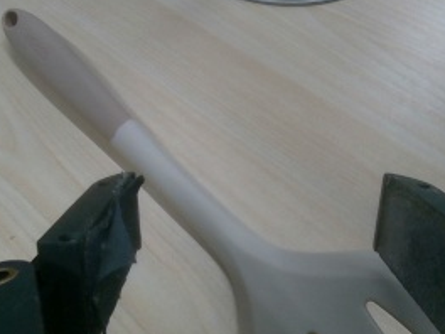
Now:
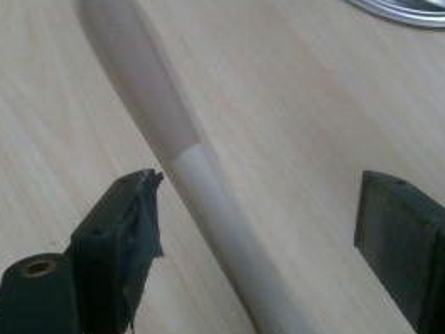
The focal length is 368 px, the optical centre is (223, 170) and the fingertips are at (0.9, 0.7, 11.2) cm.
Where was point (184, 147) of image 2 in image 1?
[117, 125]
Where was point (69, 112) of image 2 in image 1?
[14, 129]
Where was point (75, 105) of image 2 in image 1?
[18, 123]
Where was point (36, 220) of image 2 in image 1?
out of view
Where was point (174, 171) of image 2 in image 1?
[113, 149]
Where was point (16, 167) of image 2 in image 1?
out of view
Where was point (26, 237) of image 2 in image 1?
out of view
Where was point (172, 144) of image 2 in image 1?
[111, 131]
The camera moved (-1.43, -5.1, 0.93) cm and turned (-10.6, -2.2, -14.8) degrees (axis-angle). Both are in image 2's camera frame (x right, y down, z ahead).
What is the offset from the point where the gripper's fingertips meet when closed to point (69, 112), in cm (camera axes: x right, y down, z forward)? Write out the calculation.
In image 1: (14, 129)
Lens distortion: small
With the camera's turn undone = (14, 129) rotated by (10.6, 2.2, 14.8) degrees = (49, 7)
Shift in y = 7 - 112 = -105 px
Pixels from centre = 7 - 170 = -163 px
Depth = (focal length * move down - pixels from centre * move ahead) / shift = (368 * (-5.1) - (-163) * 0.93) / (-105) = (-1876.8 - (-151.59)) / (-105) = -1725.21 / (-105) = 16.4 cm
Right of the camera = (x - centre x) * depth / focal length = (69 - 223) * 16.4 / 368 = -6.9 cm
Down from the camera = (y - centre y) * depth / focal length = (112 - 170) * 16.4 / 368 = -2.6 cm
Offset = (right, down, depth) - fingertips = (-6.9, -2.6, 16.4) - (0.9, 0.7, 11.2) = (-7.8, -3.3, 5.2) cm
Would the fingertips close on that exact spot? no
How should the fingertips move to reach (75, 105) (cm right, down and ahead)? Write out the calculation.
In image 1: (18, 123)
Lens distortion: small
With the camera's turn undone = (18, 123) rotated by (10.6, 2.2, 14.8) degrees = (54, 2)
Shift in y = 2 - 105 = -103 px
Pixels from centre = 2 - 170 = -168 px
Depth = (focal length * move down - pixels from centre * move ahead) / shift = (368 * (-5.1) - (-168) * 0.93) / (-103) = (-1876.8 - (-156.24)) / (-103) = -1720.56 / (-103) = 16.7 cm
Right of the camera = (x - centre x) * depth / focal length = (75 - 223) * 16.7 / 368 = -6.7 cm
Down from the camera = (y - centre y) * depth / focal length = (105 - 170) * 16.7 / 368 = -2.9 cm
Offset = (right, down, depth) - fingertips = (-6.7, -2.9, 16.7) - (0.9, 0.7, 11.2) = (-7.6, -3.6, 5.5) cm
Would the fingertips close on that exact spot? no
